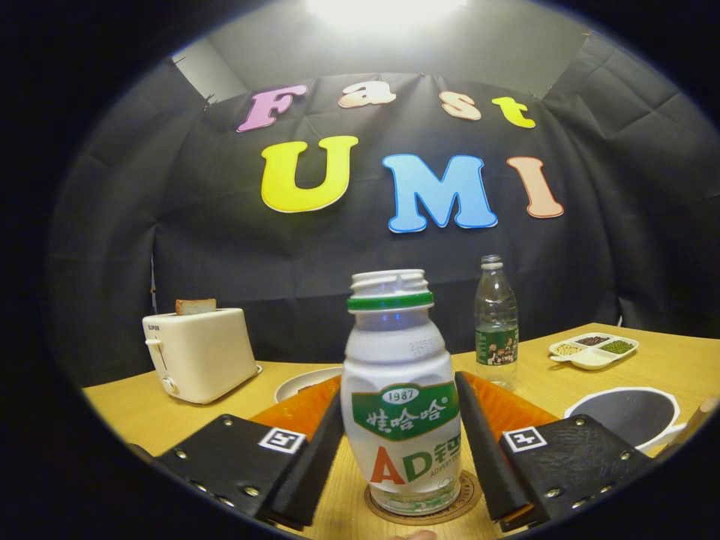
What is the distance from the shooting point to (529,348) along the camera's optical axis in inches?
15.85

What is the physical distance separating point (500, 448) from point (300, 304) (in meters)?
0.615

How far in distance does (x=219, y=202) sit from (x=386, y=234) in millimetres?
551

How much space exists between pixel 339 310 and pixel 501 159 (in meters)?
0.757

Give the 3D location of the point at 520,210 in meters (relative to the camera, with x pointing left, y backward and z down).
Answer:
(-0.487, -0.624, -0.223)

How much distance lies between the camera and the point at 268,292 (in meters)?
0.639

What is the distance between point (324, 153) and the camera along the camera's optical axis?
68.3 cm

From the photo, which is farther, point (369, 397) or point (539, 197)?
point (539, 197)

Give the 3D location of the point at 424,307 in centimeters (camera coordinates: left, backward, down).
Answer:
(-2.8, -10.3, 1.9)

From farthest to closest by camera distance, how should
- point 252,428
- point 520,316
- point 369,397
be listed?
point 520,316
point 369,397
point 252,428

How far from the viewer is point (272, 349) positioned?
24.50 inches

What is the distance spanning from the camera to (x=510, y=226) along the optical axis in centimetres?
62.2

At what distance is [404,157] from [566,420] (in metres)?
0.772

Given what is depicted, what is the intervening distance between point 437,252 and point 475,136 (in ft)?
1.685

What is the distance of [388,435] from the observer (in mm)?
84

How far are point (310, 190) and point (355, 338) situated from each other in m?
0.645

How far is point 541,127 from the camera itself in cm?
65.9

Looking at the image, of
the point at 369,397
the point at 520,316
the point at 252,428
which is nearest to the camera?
the point at 252,428

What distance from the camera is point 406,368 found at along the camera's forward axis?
3.67 inches

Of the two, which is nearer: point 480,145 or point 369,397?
point 369,397

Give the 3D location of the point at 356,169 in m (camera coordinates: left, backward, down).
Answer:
(0.022, -0.669, -0.335)

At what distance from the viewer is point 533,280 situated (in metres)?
0.596
